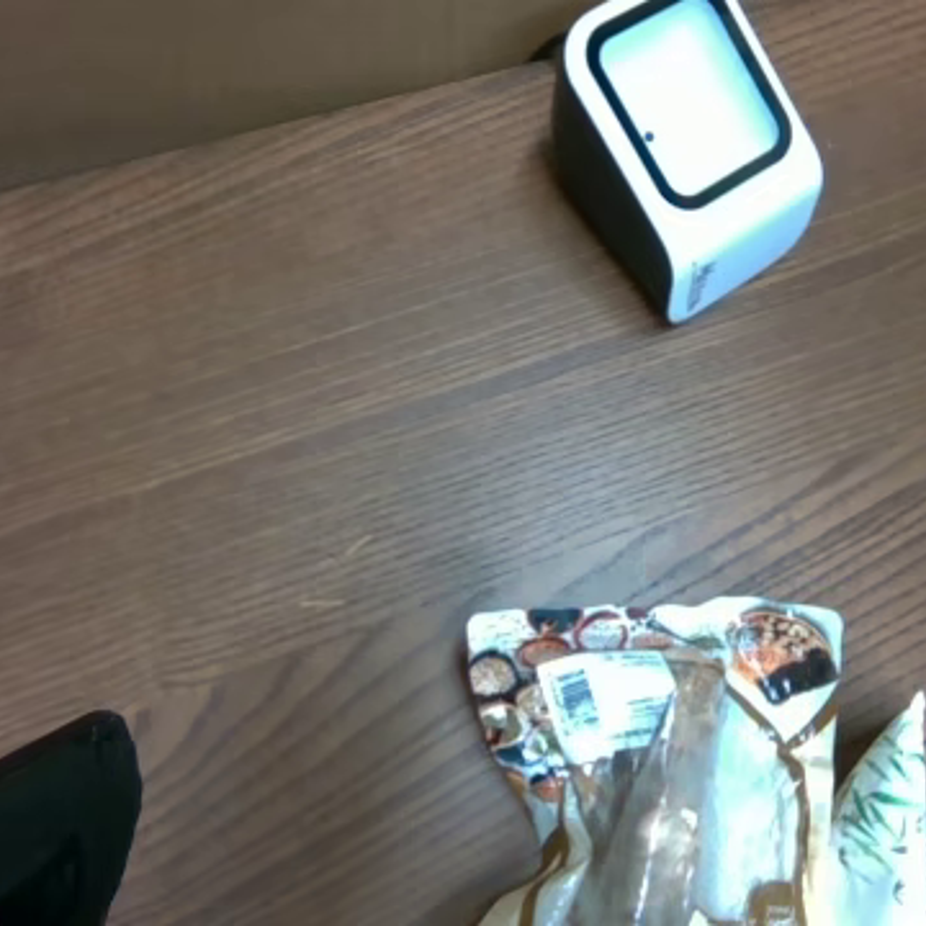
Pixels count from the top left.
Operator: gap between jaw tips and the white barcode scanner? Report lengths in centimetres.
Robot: 30.7
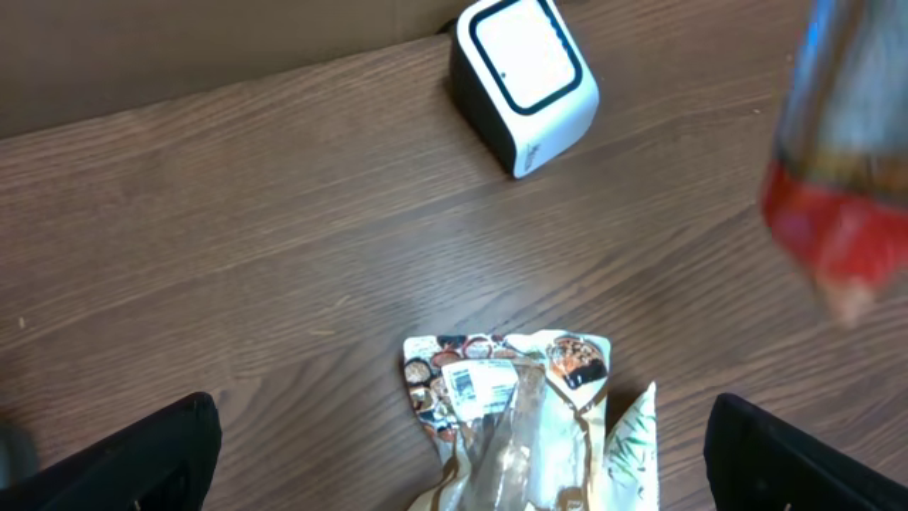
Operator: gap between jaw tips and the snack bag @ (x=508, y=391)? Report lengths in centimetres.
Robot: 22.9
